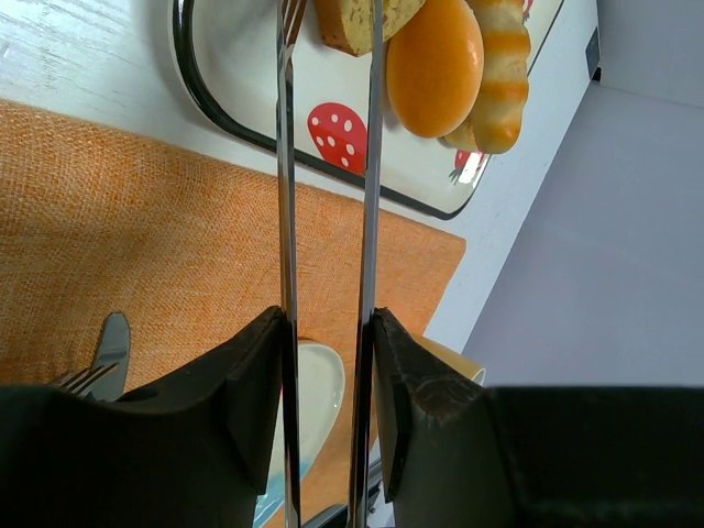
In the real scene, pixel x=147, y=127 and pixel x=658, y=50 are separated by 71.4 centimeters, point to point.
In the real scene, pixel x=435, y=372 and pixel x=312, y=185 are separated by 18.7 centimeters, point to point.
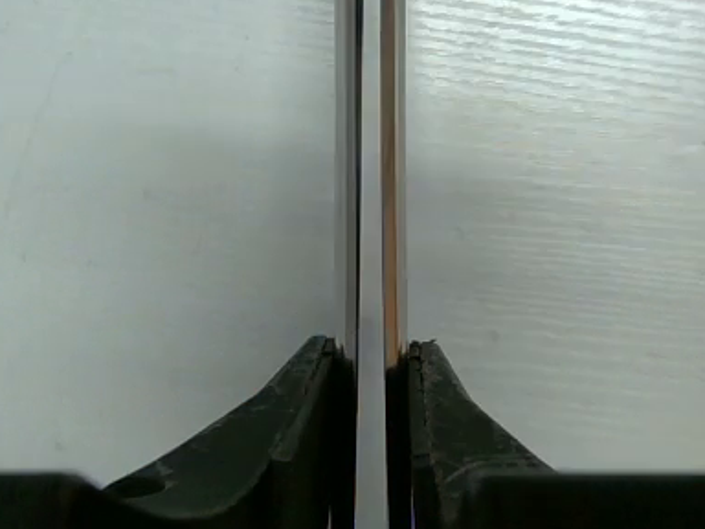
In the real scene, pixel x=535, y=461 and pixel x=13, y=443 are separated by 17.5 centimeters, point to point.
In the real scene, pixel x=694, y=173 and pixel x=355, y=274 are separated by 9.0 centimeters, point to point.
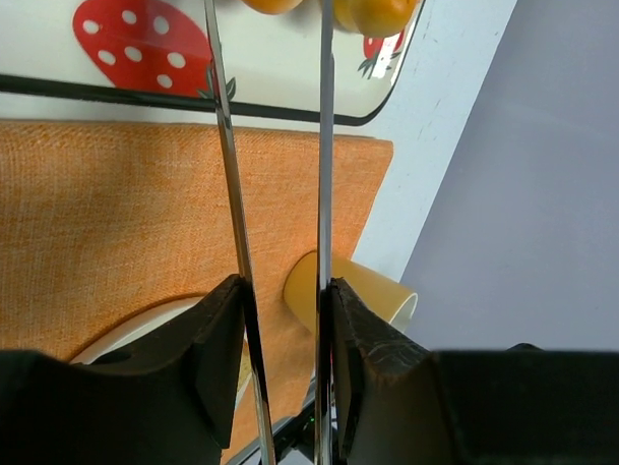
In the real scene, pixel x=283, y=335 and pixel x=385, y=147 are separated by 21.3 centimeters, point to point.
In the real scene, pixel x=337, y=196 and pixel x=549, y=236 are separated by 48.2 centimeters, point to point.
